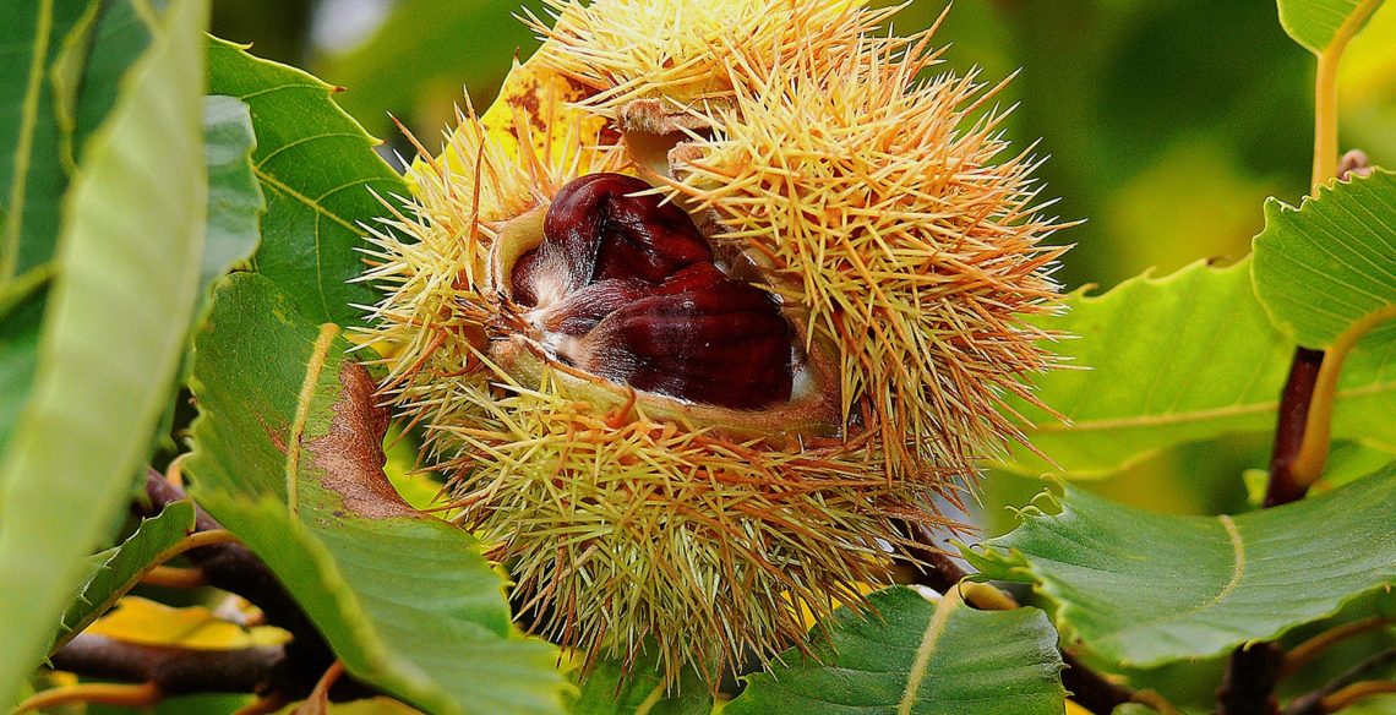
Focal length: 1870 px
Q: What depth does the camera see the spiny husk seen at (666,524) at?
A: Maybe 20.2 centimetres.
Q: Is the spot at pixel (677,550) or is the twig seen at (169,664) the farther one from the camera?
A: The twig seen at (169,664).
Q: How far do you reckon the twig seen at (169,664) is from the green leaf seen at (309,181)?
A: 6.9 centimetres or so.
